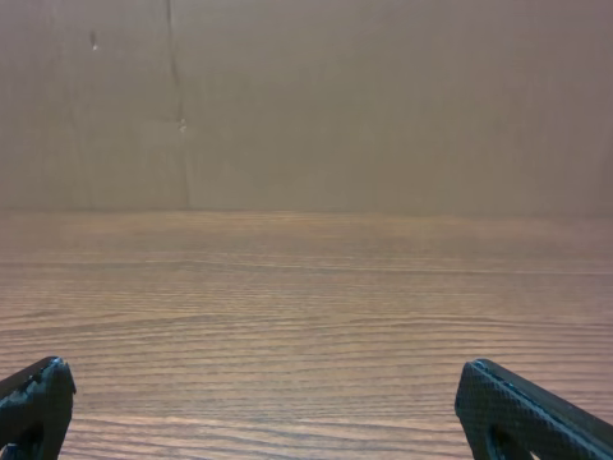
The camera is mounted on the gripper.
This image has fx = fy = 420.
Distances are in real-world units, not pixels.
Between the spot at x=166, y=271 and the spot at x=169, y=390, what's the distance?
Around 179 mm
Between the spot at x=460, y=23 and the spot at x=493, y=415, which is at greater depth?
The spot at x=460, y=23
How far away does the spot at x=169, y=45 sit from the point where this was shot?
Around 514 mm
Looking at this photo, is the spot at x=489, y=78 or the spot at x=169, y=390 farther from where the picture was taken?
The spot at x=489, y=78
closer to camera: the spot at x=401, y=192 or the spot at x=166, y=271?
The spot at x=166, y=271
